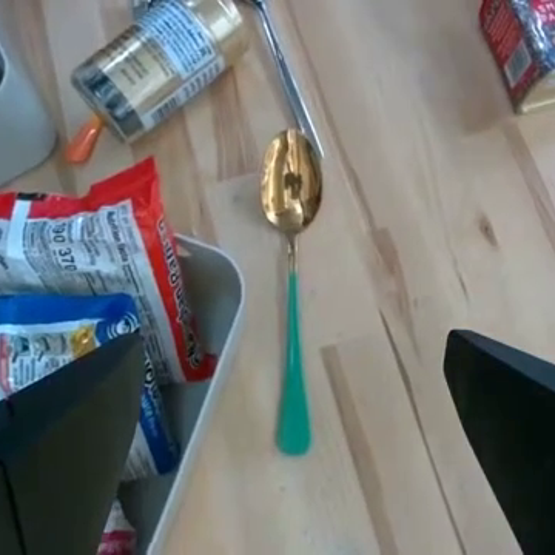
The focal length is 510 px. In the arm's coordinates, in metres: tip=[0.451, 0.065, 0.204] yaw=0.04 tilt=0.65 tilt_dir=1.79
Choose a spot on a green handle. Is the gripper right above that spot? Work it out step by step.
Green handle: pixel (293, 370)
Going straight down, the gripper lands at: (323, 397)
Offset right in the image ≈ -0.018 m
Offset up in the image ≈ 0.017 m
Image right, in the arm's axes = (cos(yaw), sin(yaw)) = (cos(0.04), sin(0.04)) = (0.999, 0.040)
Image up, in the arm's axes = (-sin(yaw), cos(yaw)) = (-0.040, 0.999)
Move = offset right · image right + offset up · image up = -0.018 · (0.999, 0.040) + 0.017 · (-0.040, 0.999) = (-0.019, 0.016) m
New position = tip + move = (0.451, 0.065) + (-0.019, 0.016) = (0.432, 0.081) m
Length of the move = √((-0.019)² + 0.016²) = 0.025 m
Lined up (within 0.02 m)? 0.025 ≥ 0.02, so no
